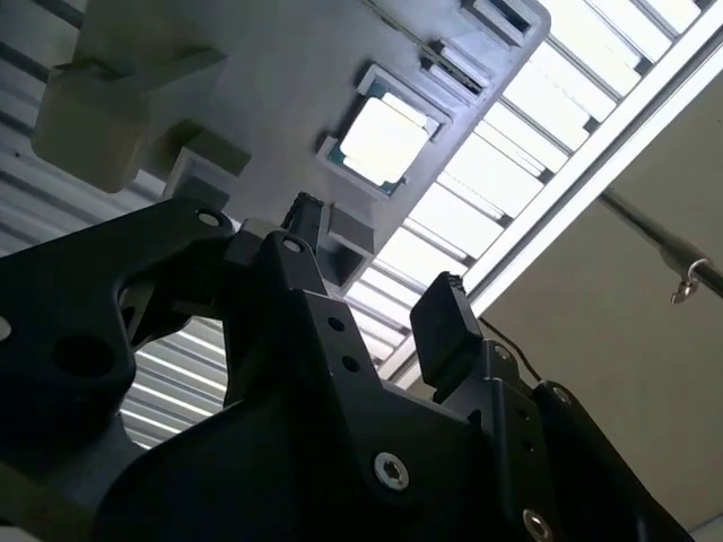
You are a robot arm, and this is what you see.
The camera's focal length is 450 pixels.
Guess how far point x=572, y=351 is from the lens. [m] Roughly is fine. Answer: Roughly 1.45 metres.
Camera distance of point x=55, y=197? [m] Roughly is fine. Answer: Roughly 0.30 metres.
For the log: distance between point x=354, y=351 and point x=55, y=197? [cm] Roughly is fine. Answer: Roughly 31 centimetres.
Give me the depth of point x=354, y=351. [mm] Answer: Roughly 82 millimetres.
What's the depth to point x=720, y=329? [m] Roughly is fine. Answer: Roughly 1.39 metres.
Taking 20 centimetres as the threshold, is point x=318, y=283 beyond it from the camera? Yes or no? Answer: No.
